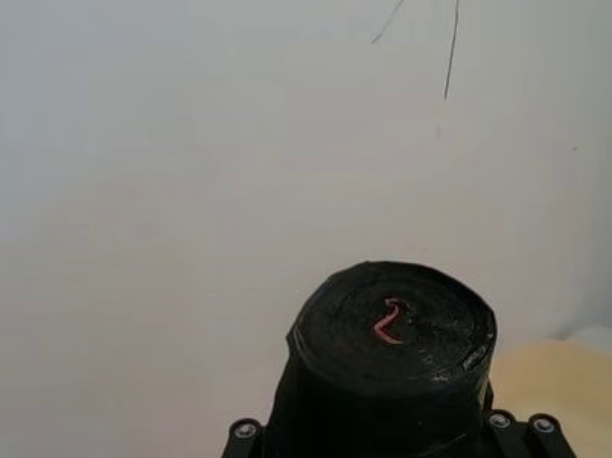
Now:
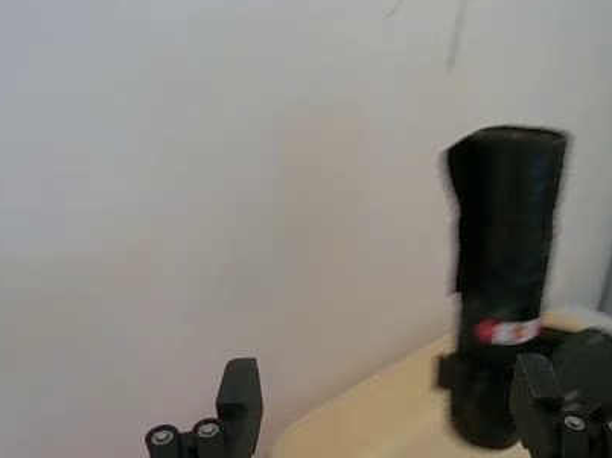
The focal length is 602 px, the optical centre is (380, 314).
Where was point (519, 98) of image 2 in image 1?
[522, 114]
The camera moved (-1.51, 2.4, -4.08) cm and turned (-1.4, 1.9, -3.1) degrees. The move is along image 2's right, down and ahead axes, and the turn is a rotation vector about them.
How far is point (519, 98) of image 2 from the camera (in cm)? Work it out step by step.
In image 1: (522, 114)
Lens distortion: small
Without the rotation = (522, 114) rotated by (1.4, -1.9, 3.1) degrees = (513, 107)
Shift in y = 107 - 98 = 9 px, too small to triangulate
Estimated depth ≈ 62.2 cm
